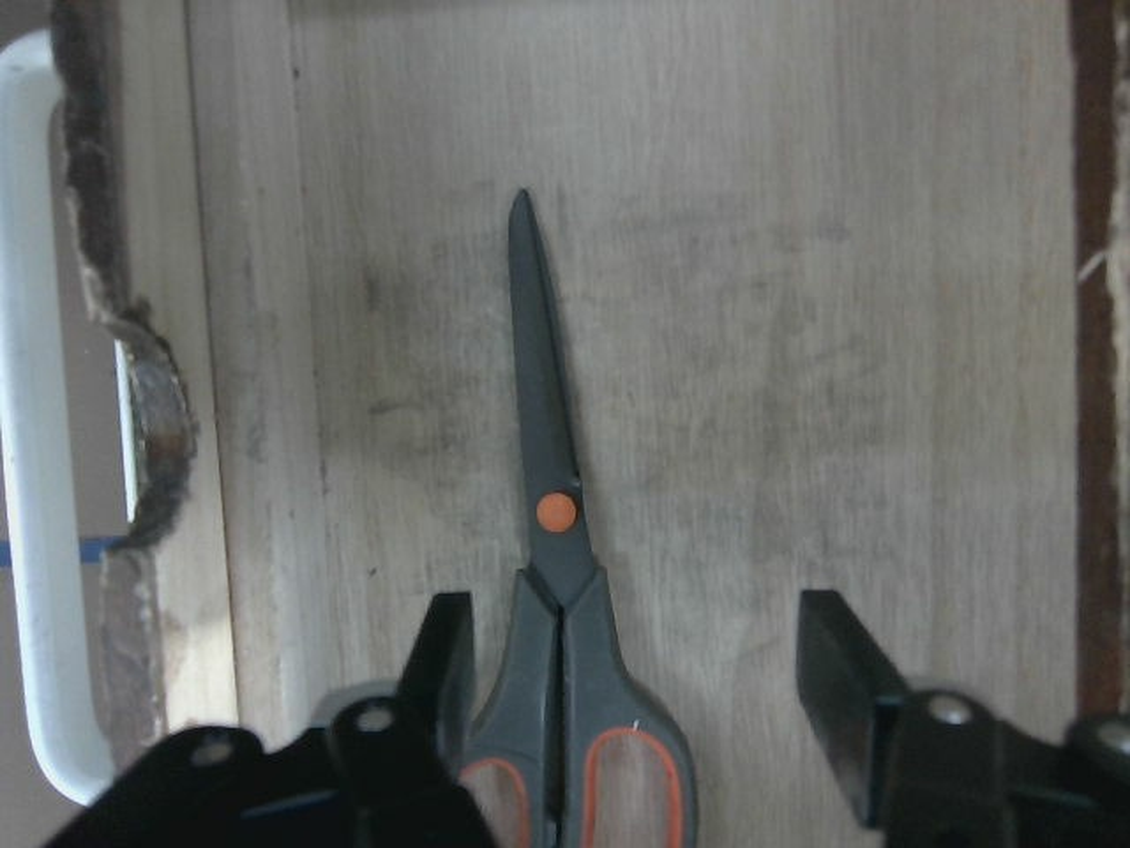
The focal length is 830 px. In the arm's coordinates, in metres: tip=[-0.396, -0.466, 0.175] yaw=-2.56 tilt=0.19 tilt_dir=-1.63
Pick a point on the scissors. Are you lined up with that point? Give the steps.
Scissors: at (567, 696)
Spot straight below the gripper: (607, 565)
Error right in the image ≈ -0.010 m
Error up in the image ≈ -0.032 m
Image right, in the arm's axes = (cos(yaw), sin(yaw)) = (cos(-2.56), sin(-2.56)) = (-0.836, -0.549)
Image up, in the arm's axes = (-sin(yaw), cos(yaw)) = (0.549, -0.836)
Move = error right * image right + error up * image up = -0.010 * (-0.836, -0.549) + (-0.032) * (0.549, -0.836) = (-0.009, 0.032) m
New position = tip + move = (-0.396, -0.466) + (-0.009, 0.032) = (-0.405, -0.434) m
Distance to move = sqrt((-0.009)^2 + 0.032^2) = 0.033 m
Lined up (within 0.02 m)? 0.033 >= 0.02, so no
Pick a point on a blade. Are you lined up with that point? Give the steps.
Blade: at (558, 555)
Spot straight below the gripper: (607, 565)
Error right in the image ≈ -0.012 m
Error up in the image ≈ 0.003 m
Image right, in the arm's axes = (cos(yaw), sin(yaw)) = (cos(-2.56), sin(-2.56)) = (-0.836, -0.549)
Image up, in the arm's axes = (-sin(yaw), cos(yaw)) = (0.549, -0.836)
Move = error right * image right + error up * image up = -0.012 * (-0.836, -0.549) + 0.003 * (0.549, -0.836) = (0.012, 0.004) m
New position = tip + move = (-0.396, -0.466) + (0.012, 0.004) = (-0.384, -0.462) m
Distance to move = sqrt(0.012^2 + 0.004^2) = 0.013 m
Lined up (within 0.02 m)? 0.013 < 0.02, so yes
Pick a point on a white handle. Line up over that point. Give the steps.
White handle: at (67, 742)
Spot straight below the gripper: (607, 565)
Error right in the image ≈ -0.120 m
Error up in the image ≈ -0.029 m
Image right, in the arm's axes = (cos(yaw), sin(yaw)) = (cos(-2.56), sin(-2.56)) = (-0.836, -0.549)
Image up, in the arm's axes = (-sin(yaw), cos(yaw)) = (0.549, -0.836)
Move = error right * image right + error up * image up = -0.120 * (-0.836, -0.549) + (-0.029) * (0.549, -0.836) = (0.084, 0.090) m
New position = tip + move = (-0.396, -0.466) + (0.084, 0.090) = (-0.312, -0.376) m
Distance to move = sqrt(0.084^2 + 0.090^2) = 0.123 m
Lined up before the move (within 0.02 m)? 0.123 >= 0.02, so no
